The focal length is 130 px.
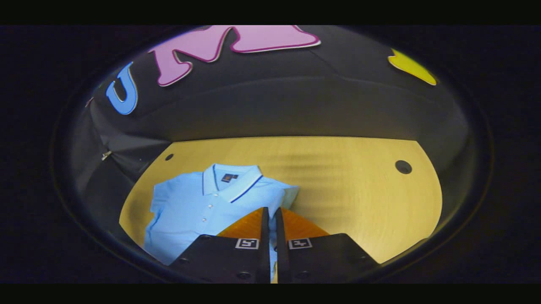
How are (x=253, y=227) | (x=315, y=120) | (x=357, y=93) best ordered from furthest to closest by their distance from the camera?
(x=315, y=120), (x=357, y=93), (x=253, y=227)

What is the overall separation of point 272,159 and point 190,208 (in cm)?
26.0

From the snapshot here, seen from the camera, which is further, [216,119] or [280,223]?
[216,119]

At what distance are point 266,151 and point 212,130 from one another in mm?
219

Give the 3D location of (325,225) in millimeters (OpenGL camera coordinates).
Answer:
(102, -133, -192)

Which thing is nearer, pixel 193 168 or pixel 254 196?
pixel 254 196

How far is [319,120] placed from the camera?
0.317 meters

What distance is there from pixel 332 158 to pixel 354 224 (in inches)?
7.94

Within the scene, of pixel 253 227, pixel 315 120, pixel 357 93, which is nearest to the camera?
pixel 253 227

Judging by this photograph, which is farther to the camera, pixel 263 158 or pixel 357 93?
pixel 263 158

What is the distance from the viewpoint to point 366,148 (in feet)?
1.024

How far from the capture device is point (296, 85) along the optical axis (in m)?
0.220

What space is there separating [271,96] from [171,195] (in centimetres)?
41.0

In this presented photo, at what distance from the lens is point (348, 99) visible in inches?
8.77

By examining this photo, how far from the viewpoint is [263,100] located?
0.273 m

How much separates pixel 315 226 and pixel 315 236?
16 millimetres

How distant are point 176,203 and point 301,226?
1.079ft

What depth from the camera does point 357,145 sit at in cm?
32.8

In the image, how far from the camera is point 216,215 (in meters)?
0.224

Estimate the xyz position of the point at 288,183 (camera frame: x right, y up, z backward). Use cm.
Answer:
(3.8, -5.4, -27.7)

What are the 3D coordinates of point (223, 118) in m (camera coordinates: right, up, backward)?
(-0.141, 0.148, -0.343)

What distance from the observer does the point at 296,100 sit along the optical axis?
262 mm

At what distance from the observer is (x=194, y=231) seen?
19.2 centimetres
